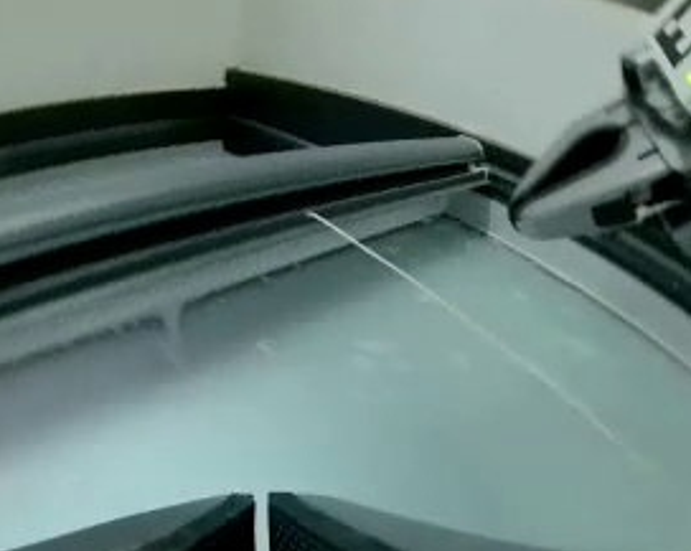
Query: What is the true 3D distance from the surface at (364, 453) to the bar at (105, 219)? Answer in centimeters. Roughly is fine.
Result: 23 centimeters
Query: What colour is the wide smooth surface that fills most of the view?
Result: It is a pale greenish grey.
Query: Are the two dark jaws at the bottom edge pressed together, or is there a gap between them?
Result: A narrow gap, nearly closed
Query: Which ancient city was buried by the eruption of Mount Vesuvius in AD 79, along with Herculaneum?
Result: Pompeii
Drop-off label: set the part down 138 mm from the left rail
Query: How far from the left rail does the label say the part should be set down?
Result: 138 mm
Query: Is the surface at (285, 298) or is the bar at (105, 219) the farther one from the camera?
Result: the surface at (285, 298)
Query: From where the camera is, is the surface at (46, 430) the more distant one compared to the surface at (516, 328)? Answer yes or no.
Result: no
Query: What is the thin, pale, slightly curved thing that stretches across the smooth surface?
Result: A thin line, like a wire or thread
